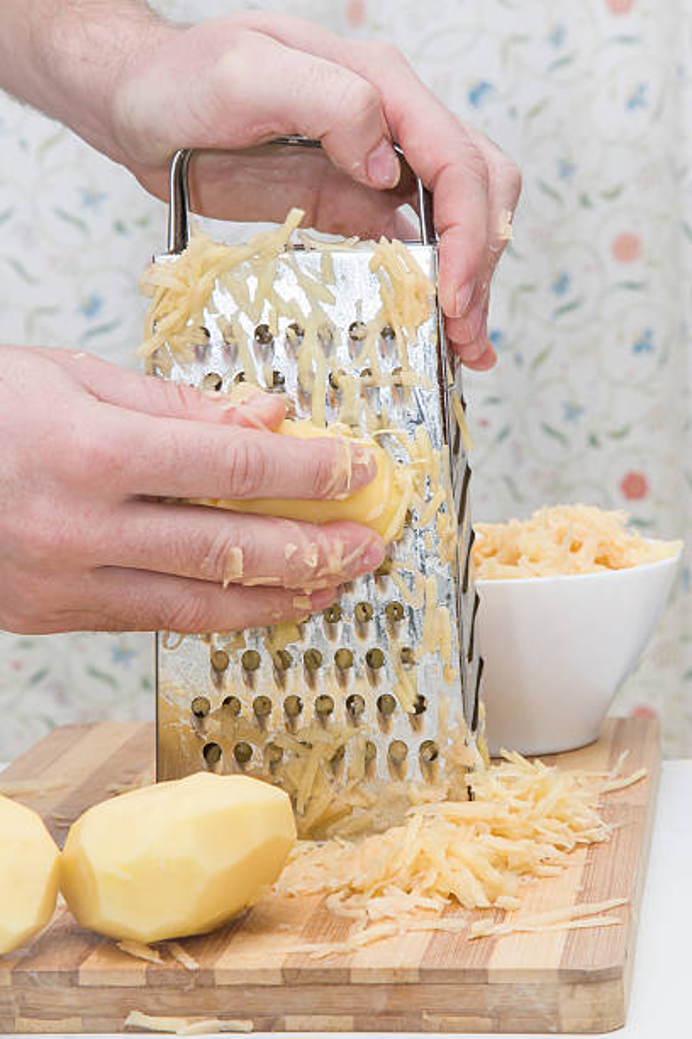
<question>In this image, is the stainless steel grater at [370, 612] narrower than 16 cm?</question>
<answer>Yes.</answer>
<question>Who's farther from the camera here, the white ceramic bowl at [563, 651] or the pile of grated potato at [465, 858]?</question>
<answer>The white ceramic bowl.</answer>
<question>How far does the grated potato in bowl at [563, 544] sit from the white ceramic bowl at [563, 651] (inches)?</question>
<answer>1.9 in.</answer>
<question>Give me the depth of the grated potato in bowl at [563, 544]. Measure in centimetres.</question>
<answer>82.2 cm.</answer>
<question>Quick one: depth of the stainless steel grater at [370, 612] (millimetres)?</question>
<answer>744 mm.</answer>
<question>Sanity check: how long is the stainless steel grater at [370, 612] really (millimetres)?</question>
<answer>231 mm.</answer>
